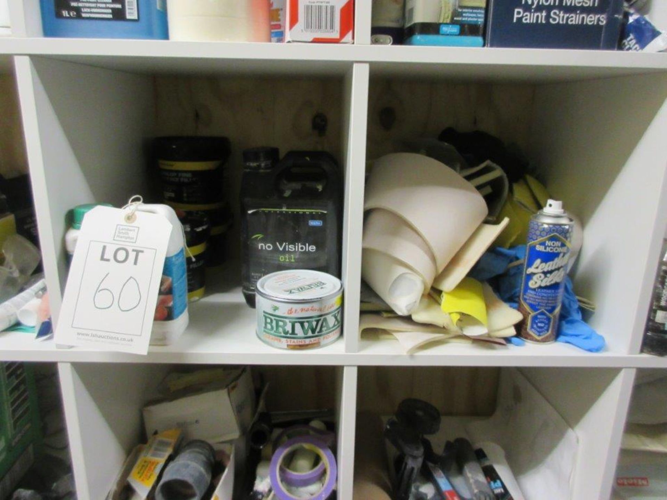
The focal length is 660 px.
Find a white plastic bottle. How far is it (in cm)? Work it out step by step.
Position in the image: (170, 283)
Opposite edges: (170, 207), (171, 342)
Size in the image = √((171 - 170)² + (342 - 207)²) = 135 px
Actual size ≈ 16.1 cm
Distance from the camera = focal length · actual size / size in the image = 660 · 16.1 / 135 = 78.7 cm
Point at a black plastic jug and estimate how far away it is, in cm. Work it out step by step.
Position in the image: (289, 215)
Opposite edges: (253, 307), (299, 152)
Size in the image = √((299 - 253)² + (307 - 152)²) = 162 px
Actual size ≈ 21.5 cm
Distance from the camera = focal length · actual size / size in the image = 660 · 21.5 / 162 = 87.6 cm
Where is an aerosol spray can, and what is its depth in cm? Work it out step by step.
Position in the image: (544, 273)
Opposite edges: (536, 342), (553, 200)
Size in the image = √((553 - 536)² + (342 - 200)²) = 143 px
Actual size ≈ 16.7 cm
Distance from the camera = focal length · actual size / size in the image = 660 · 16.7 / 143 = 77.1 cm
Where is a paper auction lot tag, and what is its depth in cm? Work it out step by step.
Position in the image: (114, 281)
Opposite edges: (95, 348), (131, 207)
Size in the image = √((131 - 95)² + (348 - 207)²) = 146 px
Actual size ≈ 16.3 cm
Distance from the camera = focal length · actual size / size in the image = 660 · 16.3 / 146 = 73.7 cm
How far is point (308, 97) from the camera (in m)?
1.049
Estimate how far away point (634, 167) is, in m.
0.770
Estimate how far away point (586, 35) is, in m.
0.737
